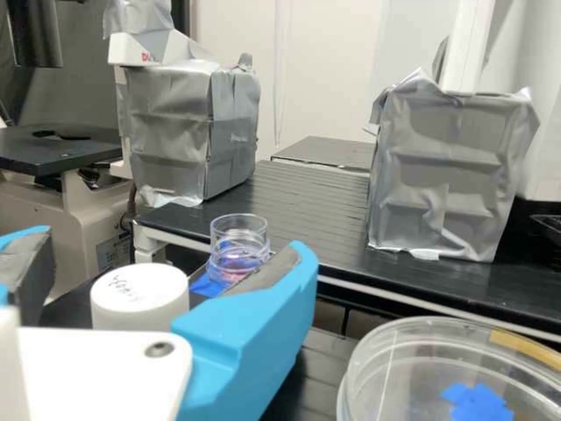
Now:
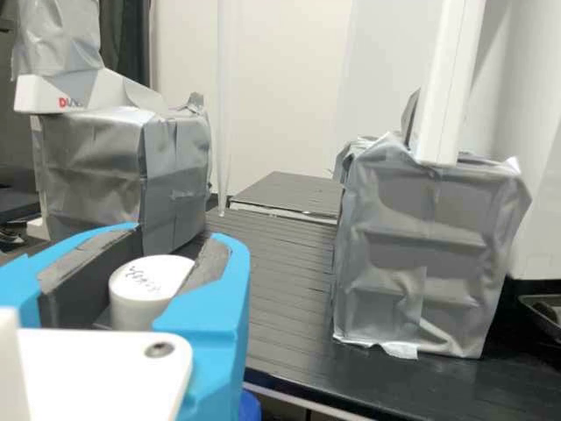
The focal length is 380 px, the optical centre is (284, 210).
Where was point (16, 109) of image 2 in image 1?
[109, 62]
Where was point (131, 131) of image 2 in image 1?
[201, 79]
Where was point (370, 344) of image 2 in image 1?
[399, 249]
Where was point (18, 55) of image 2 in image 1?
[110, 17]
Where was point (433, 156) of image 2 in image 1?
[457, 86]
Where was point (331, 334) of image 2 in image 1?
[367, 244]
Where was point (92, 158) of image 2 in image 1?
[169, 104]
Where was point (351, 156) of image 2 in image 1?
[387, 92]
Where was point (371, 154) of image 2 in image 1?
[404, 87]
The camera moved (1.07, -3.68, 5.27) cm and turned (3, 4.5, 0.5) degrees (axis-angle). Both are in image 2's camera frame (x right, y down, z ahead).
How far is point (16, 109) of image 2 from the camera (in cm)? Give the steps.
Match in image 1: (109, 62)
Lens distortion: small
Without the rotation = (109, 62) rotated by (-3, -4.5, -0.5) degrees = (74, 81)
Shift in x = 74 - 16 = 58 px
Pixels from centre = 74 - 284 = -210 px
Depth = (focal length * move right - pixels from centre * move ahead) / shift = (380 * 1.07 - (-210) * 5.27) / 58 = (406.6 - (-1106.7)) / 58 = 1513.3 / 58 = 26.1 cm
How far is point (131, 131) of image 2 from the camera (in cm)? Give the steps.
Match in image 1: (201, 79)
Lens distortion: small
Without the rotation = (201, 79) rotated by (-3, -4.5, -0.5) degrees = (170, 99)
Shift in x = 170 - 131 = 39 px
Pixels from centre = 170 - 284 = -114 px
Depth = (focal length * move right - pixels from centre * move ahead) / shift = (380 * 1.07 - (-114) * 5.27) / 39 = (406.6 - (-600.78)) / 39 = 1007.38 / 39 = 25.8 cm
